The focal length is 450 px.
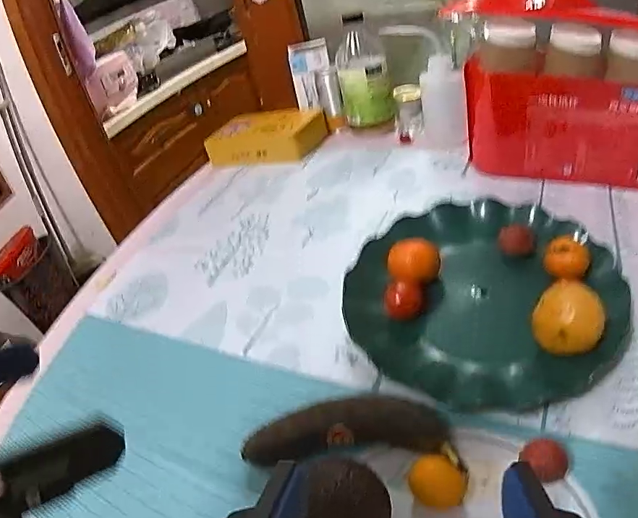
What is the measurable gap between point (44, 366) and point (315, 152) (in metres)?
0.488

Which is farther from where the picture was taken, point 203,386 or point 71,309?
point 71,309

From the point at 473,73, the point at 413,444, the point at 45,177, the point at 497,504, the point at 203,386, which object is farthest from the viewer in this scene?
the point at 45,177

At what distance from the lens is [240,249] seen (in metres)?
0.518

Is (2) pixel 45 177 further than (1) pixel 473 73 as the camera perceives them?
Yes

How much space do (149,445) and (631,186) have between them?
0.587 m

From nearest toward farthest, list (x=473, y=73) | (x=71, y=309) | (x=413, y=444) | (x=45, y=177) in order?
1. (x=413, y=444)
2. (x=473, y=73)
3. (x=71, y=309)
4. (x=45, y=177)

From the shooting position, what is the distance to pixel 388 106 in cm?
64.3

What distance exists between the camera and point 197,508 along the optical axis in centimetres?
28.1

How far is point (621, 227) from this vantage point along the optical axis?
0.392m

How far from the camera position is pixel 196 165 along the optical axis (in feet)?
5.517

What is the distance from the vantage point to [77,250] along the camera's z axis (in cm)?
152.9

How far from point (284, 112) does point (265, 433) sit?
1.890 feet

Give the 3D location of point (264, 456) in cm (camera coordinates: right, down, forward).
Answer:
(-4.1, 13.3, 28.2)

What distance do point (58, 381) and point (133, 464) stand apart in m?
0.189

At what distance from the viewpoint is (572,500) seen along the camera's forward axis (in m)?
0.211

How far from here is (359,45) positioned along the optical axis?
59.9 cm

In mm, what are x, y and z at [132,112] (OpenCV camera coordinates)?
(-644, -522, 1367)

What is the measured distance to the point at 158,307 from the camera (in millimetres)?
479

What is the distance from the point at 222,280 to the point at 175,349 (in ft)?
0.315

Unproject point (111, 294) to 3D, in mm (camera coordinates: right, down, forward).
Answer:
(-273, 33, 534)

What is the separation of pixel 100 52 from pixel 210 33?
1.752 ft
